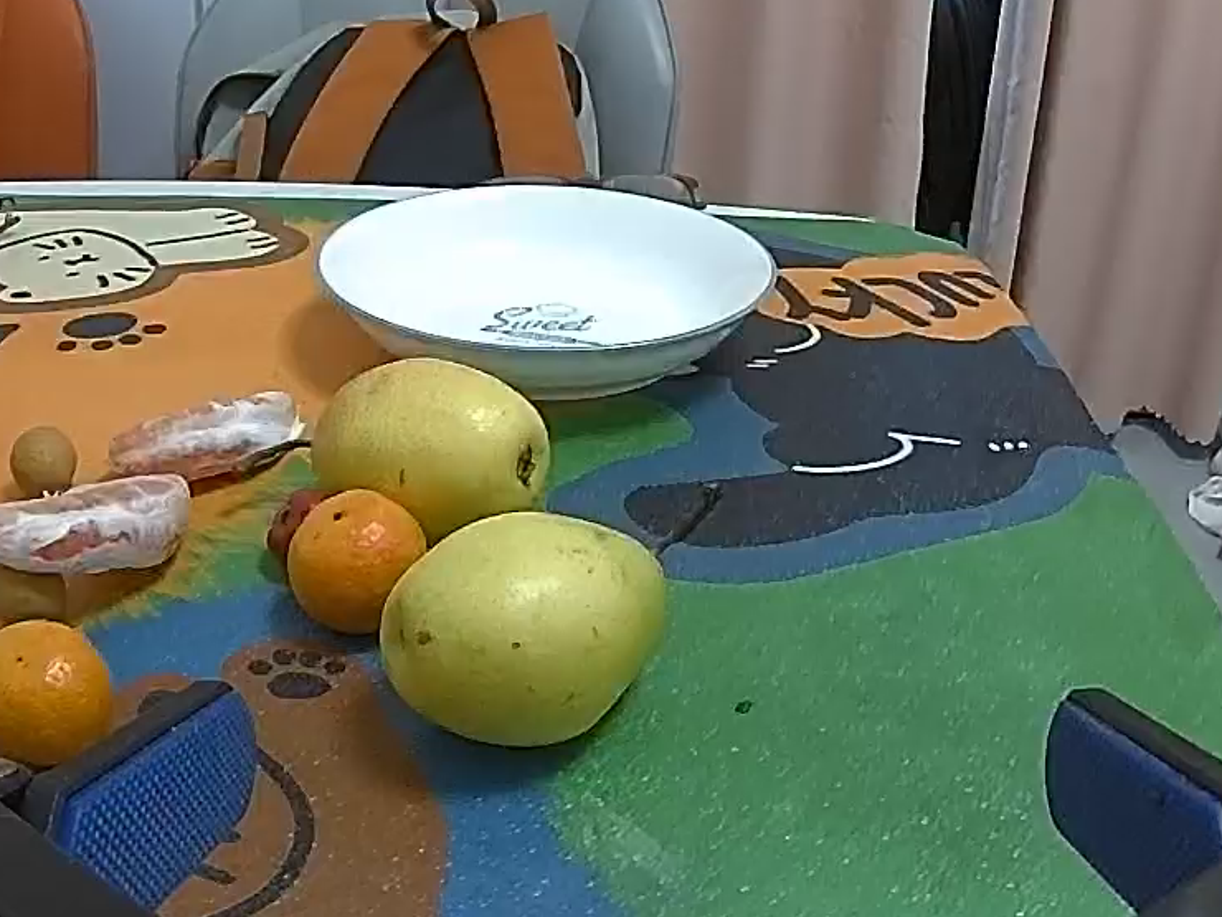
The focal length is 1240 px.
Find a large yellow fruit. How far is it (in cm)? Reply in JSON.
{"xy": [524, 623], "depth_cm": 29.3}
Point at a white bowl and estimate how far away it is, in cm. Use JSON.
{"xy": [550, 288], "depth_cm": 58.8}
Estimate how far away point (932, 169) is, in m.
1.891
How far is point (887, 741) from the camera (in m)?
0.330
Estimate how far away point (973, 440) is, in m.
0.492
